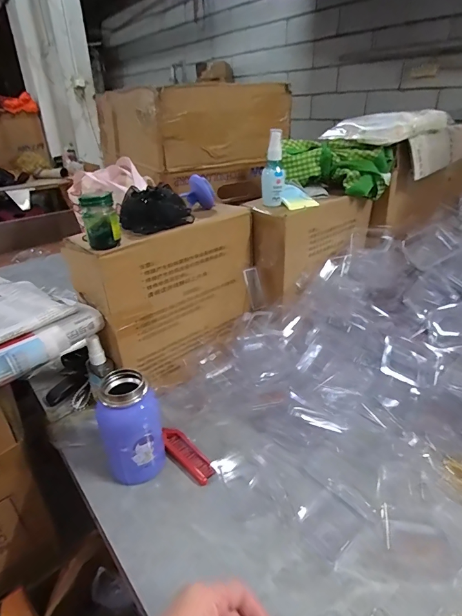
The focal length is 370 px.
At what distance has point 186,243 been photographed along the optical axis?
56.4cm

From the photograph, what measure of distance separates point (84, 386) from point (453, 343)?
625 mm

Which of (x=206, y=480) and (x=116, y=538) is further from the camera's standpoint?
(x=206, y=480)

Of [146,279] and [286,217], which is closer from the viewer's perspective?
[146,279]

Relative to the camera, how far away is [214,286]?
2.096ft

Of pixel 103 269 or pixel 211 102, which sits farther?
pixel 211 102

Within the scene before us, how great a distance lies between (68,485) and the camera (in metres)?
0.673

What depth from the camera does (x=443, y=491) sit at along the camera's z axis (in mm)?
460

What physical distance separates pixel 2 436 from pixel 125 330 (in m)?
0.234

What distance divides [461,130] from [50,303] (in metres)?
0.894

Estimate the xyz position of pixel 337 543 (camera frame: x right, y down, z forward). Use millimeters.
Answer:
(118, 261, 411)

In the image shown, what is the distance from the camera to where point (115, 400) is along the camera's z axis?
430mm

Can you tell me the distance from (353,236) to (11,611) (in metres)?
0.892

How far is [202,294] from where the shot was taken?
0.626 m

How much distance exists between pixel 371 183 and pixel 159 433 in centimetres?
57.5

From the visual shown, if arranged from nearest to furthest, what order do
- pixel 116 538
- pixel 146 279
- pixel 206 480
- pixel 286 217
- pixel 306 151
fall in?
pixel 116 538, pixel 206 480, pixel 146 279, pixel 286 217, pixel 306 151

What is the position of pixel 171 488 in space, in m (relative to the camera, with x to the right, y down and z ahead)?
(-0.077, 0.234, 0.481)

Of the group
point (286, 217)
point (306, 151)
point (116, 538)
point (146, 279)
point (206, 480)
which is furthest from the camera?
point (306, 151)

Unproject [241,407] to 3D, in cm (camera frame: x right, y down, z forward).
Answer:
(1.6, 15.2, 56.4)

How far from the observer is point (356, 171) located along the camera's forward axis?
69.1 centimetres

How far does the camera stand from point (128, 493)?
19.00 inches

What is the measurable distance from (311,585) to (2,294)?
587 mm

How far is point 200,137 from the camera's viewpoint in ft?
2.535
